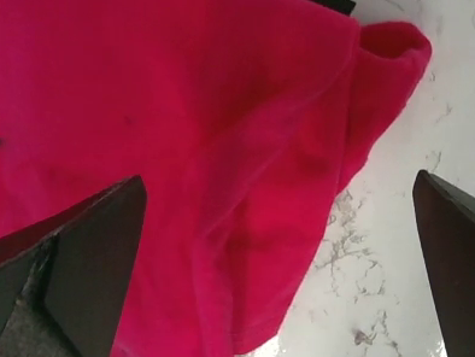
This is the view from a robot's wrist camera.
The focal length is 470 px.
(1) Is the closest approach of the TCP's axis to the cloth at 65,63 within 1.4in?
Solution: No.
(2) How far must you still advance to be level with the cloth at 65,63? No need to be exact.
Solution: Roughly 5cm ahead of the tips.
